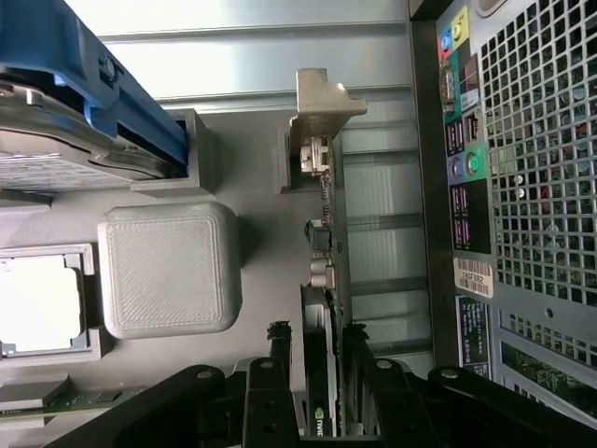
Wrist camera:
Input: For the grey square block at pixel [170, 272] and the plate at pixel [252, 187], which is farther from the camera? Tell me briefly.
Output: The plate is the more distant one.
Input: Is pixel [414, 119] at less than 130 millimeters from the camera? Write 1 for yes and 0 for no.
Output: 0
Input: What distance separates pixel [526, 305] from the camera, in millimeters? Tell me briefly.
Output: It's 155 millimeters away.
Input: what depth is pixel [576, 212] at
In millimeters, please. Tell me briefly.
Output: Depth: 128 millimeters.
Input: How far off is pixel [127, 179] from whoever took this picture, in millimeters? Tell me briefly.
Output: The depth is 173 millimeters.
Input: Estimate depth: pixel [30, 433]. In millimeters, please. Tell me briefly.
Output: Pixel [30, 433] sits about 210 millimeters away.
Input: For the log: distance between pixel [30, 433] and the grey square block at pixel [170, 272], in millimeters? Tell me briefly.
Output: Looks like 214 millimeters.
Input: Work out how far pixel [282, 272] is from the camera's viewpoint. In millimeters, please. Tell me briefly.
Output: Depth: 220 millimeters.
